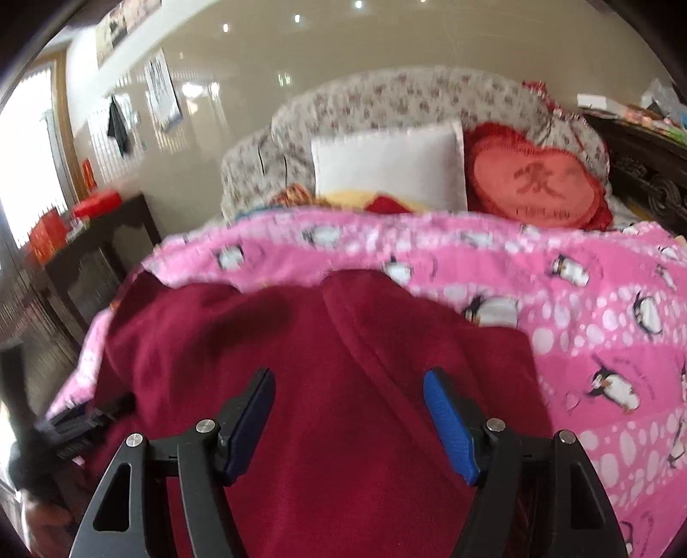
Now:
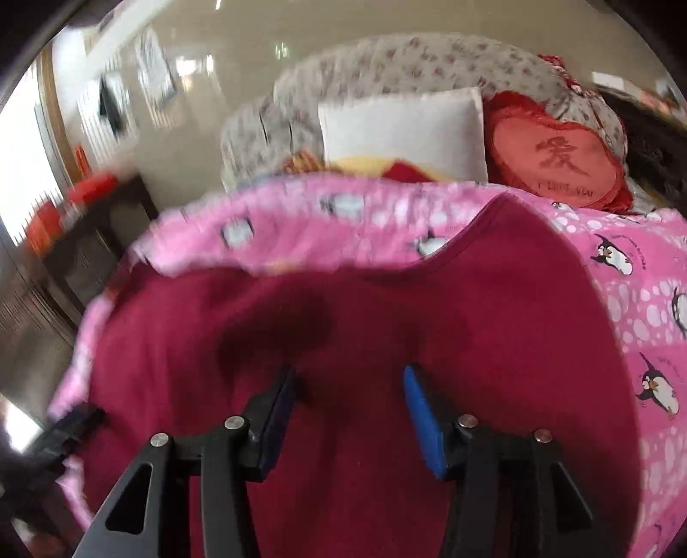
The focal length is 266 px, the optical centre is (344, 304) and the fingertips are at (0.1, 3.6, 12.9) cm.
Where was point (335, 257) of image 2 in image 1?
[310, 279]
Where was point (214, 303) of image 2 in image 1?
[207, 313]
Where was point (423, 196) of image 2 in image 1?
[393, 227]
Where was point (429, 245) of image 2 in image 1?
[392, 268]
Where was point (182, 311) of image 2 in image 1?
[179, 319]
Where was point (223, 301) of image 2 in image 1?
[214, 311]
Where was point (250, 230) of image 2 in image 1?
[241, 255]
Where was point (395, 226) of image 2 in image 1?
[365, 254]
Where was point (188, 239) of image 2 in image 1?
[188, 260]
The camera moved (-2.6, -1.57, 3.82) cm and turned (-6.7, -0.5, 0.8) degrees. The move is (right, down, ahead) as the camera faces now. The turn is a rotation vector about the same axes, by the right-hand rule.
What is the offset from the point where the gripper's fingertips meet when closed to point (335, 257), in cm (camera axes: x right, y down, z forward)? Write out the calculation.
Match in image 1: (310, 279)
Lens distortion: small
With the camera's turn undone = (310, 279) rotated by (6.7, 0.5, -0.8) degrees = (311, 248)
Shift in x = 311 - 335 = -24 px
Pixels from centre = 311 - 344 = -33 px
Depth = (focal length * move right - pixels from centre * move ahead) / shift = (266 * (-2.6) - (-33) * 3.82) / (-24) = (-691.6 - (-126.06)) / (-24) = -565.54 / (-24) = 23.6 cm
Right of the camera = (x - centre x) * depth / focal length = (335 - 344) * 23.6 / 266 = -0.8 cm
Down from the camera = (y - centre y) * depth / focal length = (257 - 304) * 23.6 / 266 = -4.2 cm
Offset = (right, down, depth) - fingertips = (-0.8, -4.2, 23.6) - (0.1, 3.6, 12.9) = (-0.9, -7.8, 10.7) cm
Would the fingertips close on that exact spot? no
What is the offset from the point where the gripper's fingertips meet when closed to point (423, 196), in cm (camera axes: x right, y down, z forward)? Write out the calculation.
Match in image 1: (393, 227)
Lens distortion: too large to triangulate
Depth by eye ≈ 29.2 cm
Right of the camera ≈ 9.4 cm
Down from the camera ≈ -13.0 cm
Offset = (right, down, depth) - fingertips = (9.4, -13.0, 29.2) - (0.1, 3.6, 12.9) = (9.3, -16.6, 16.3) cm
Would the fingertips close on that exact spot? no
